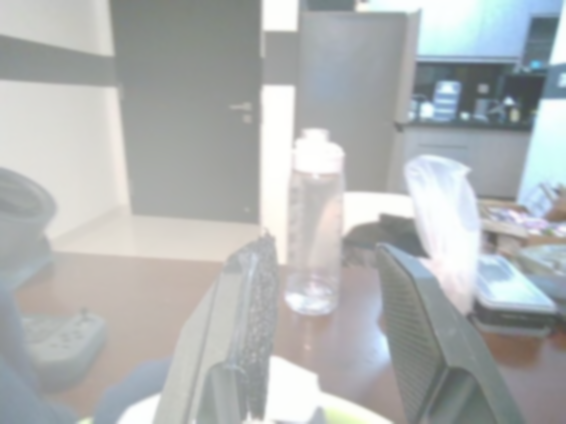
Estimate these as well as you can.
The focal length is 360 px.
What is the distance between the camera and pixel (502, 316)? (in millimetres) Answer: 474 mm.
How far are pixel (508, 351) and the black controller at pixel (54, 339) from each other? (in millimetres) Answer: 531 mm.
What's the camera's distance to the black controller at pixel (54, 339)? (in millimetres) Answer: 387 mm.
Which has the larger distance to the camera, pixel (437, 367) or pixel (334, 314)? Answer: Pixel (334, 314).
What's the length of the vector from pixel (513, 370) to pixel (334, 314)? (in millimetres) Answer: 219 mm.
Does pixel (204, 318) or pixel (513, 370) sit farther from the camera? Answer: Pixel (513, 370).
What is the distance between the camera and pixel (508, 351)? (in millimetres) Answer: 449 mm.
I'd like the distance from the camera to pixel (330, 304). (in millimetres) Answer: 518 mm.
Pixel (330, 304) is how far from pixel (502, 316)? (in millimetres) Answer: 225 mm.
